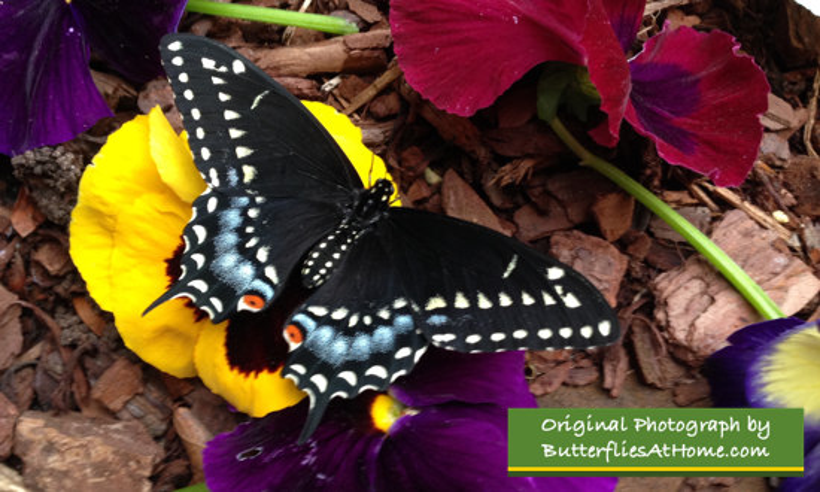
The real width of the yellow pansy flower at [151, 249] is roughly 5 cm.
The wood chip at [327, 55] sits 23 cm from the camera.
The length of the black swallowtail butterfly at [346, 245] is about 8 cm.
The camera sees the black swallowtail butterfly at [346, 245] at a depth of 20 cm.
